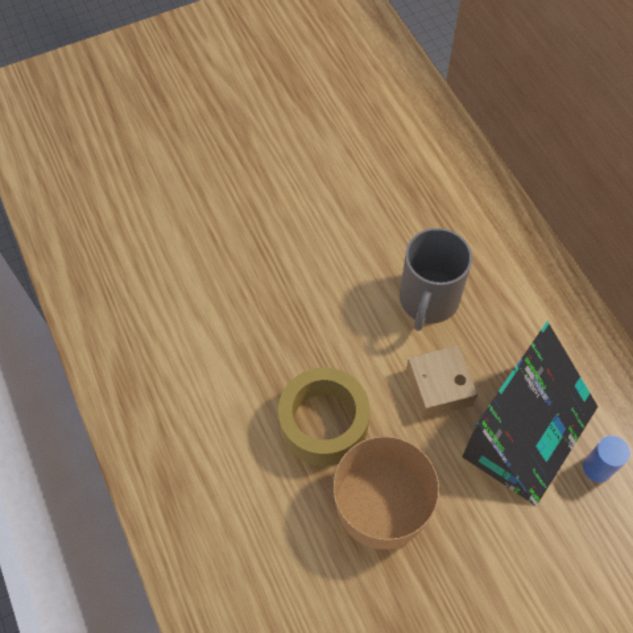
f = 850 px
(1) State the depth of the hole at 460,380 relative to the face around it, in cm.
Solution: around 1.5 cm
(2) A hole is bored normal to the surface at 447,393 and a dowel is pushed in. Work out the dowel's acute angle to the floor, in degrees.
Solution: around 89°
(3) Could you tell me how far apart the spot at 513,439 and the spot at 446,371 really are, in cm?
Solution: around 12.4 cm
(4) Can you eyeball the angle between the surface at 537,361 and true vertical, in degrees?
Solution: around 41°
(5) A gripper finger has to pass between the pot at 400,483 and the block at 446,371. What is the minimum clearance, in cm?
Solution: around 6.1 cm
